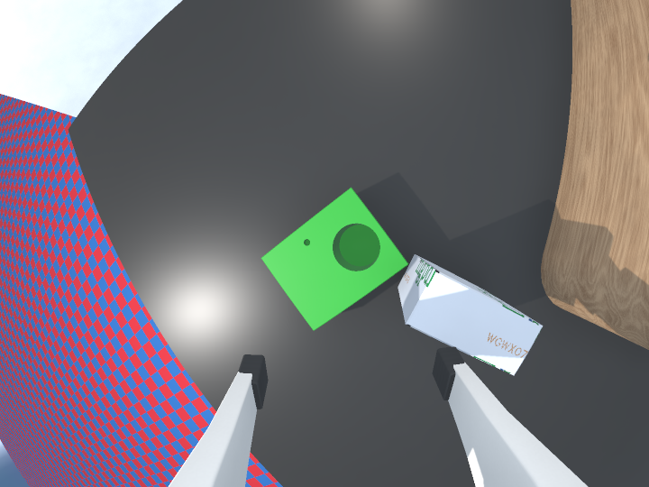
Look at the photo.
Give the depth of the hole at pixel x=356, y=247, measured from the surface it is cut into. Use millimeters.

30

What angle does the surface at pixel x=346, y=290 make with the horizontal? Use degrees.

0

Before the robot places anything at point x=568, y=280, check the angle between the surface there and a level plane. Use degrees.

90

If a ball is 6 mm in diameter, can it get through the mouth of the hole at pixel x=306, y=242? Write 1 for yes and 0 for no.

0

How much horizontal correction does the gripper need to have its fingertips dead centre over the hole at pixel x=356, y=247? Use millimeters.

43

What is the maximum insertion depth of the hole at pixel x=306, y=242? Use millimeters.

5

